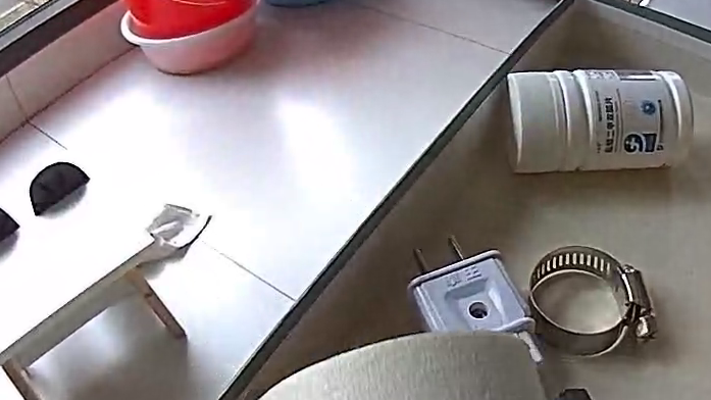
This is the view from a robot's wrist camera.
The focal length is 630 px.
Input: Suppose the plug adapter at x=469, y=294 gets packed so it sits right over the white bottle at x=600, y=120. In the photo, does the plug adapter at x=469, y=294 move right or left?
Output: Right.
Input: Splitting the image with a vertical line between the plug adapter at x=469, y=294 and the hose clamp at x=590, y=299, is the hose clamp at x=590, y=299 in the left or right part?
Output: Right.
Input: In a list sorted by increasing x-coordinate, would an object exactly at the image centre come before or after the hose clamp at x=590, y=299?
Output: Before.
